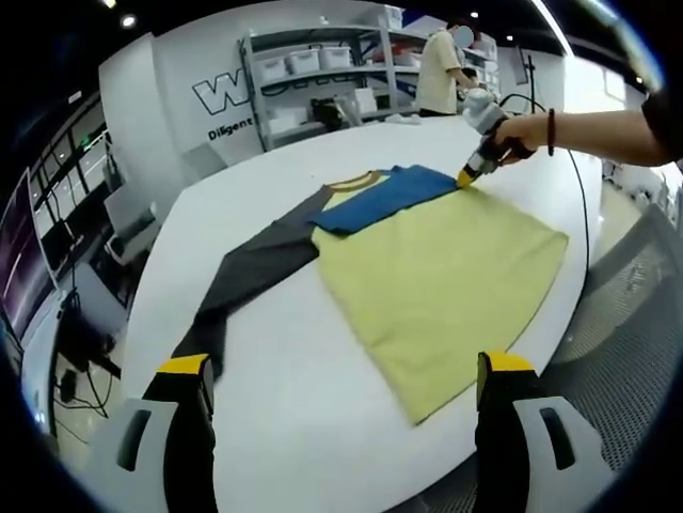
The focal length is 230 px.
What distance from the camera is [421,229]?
1.039ft

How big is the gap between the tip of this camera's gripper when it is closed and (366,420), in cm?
8.5

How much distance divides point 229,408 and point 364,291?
191 millimetres

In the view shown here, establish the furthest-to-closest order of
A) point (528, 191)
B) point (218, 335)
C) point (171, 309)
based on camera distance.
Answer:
point (528, 191) > point (171, 309) > point (218, 335)

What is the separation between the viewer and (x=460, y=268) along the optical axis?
247mm

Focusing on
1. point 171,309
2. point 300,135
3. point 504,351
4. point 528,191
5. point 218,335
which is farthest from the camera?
point 300,135

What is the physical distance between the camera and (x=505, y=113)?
25.8 cm

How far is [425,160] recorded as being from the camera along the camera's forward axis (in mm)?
550

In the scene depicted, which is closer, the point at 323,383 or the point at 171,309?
the point at 323,383

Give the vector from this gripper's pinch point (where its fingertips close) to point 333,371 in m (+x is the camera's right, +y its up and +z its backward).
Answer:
(-0.009, -0.052, -0.060)

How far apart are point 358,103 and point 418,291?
255.1 cm

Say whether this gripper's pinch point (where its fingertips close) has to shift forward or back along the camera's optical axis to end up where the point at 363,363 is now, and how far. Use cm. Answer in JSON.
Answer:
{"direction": "forward", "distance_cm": 6.2}

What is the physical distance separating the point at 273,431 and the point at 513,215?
1.483 ft

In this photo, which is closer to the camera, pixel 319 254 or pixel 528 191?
pixel 319 254

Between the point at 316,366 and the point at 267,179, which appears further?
the point at 267,179

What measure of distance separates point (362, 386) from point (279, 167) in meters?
0.713

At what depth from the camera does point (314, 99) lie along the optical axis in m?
2.308

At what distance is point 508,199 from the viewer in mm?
356

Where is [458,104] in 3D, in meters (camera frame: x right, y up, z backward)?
(0.869, 1.175, -1.297)

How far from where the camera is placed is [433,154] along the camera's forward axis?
0.590 metres

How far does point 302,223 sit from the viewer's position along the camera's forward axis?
1.233ft

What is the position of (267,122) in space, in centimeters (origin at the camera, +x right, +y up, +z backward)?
(-70.9, 120.7, -169.7)

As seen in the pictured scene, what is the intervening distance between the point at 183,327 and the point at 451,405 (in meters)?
0.326

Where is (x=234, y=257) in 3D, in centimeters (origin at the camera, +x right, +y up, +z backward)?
(-17.9, -0.1, -33.2)

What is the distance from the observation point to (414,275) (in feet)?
0.829

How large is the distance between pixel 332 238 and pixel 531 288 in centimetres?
28.2

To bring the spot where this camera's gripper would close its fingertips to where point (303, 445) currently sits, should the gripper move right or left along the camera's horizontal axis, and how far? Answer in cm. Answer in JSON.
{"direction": "left", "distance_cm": 3.2}
